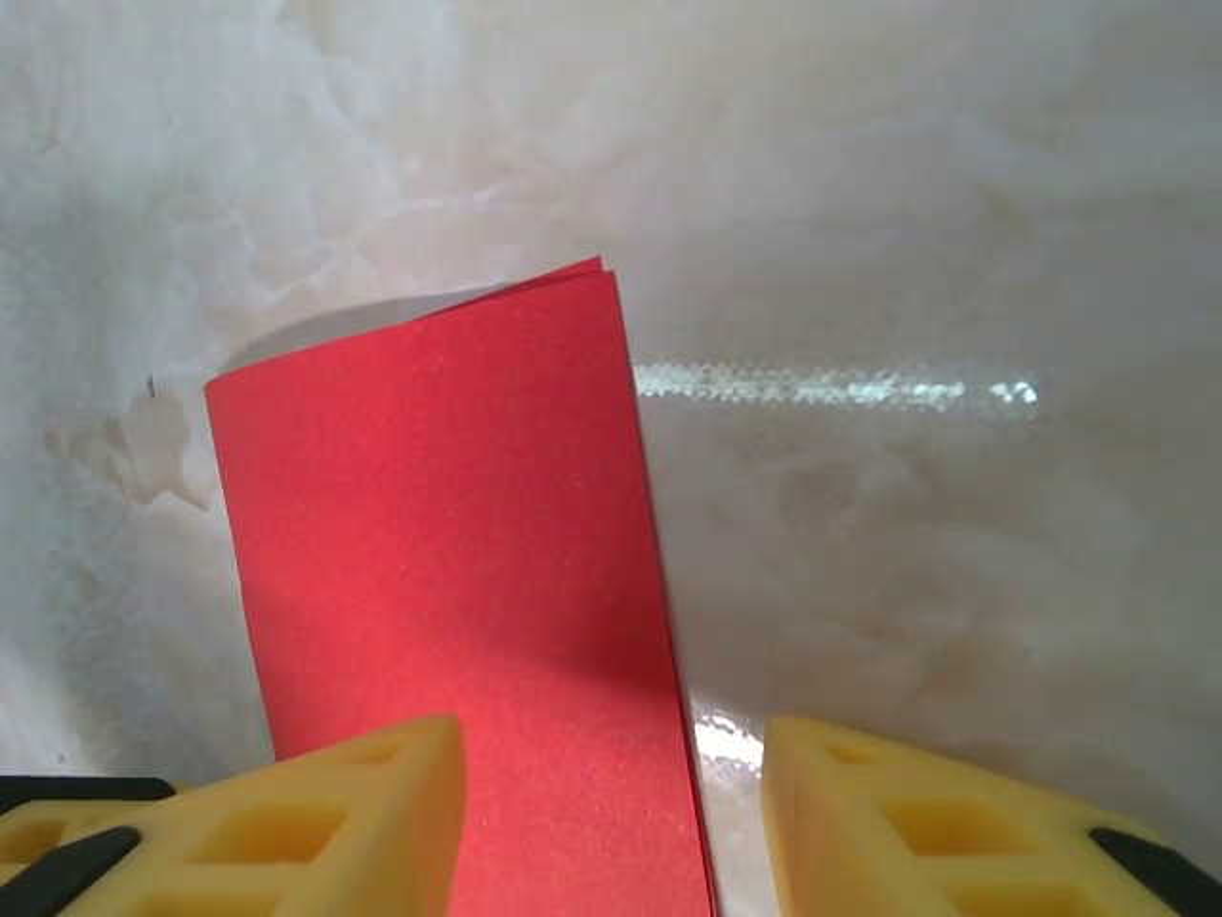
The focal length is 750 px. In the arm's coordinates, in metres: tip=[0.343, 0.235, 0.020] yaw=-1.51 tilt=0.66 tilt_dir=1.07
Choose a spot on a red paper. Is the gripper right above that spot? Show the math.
Red paper: pixel (434, 482)
Where the gripper would land: (652, 723)
Offset right in the picture ~ -0.038 m
Offset up in the picture ~ 0.030 m
Picture right, in the arm's axes = (cos(yaw), sin(yaw)) = (cos(-1.51), sin(-1.51)) = (0.061, -0.998)
Picture up, in the arm's axes = (-sin(yaw), cos(yaw)) = (0.998, 0.061)
Move = offset right * picture right + offset up * picture up = -0.038 * (0.061, -0.998) + 0.030 * (0.998, 0.061) = (0.028, 0.040) m
Target = tip + move = (0.343, 0.235) + (0.028, 0.040) = (0.371, 0.275) m
Length of the move = sqrt(0.028**2 + 0.040**2) = 0.049 m
Lined up (within 0.02 m)? 0.049 >= 0.02, so no
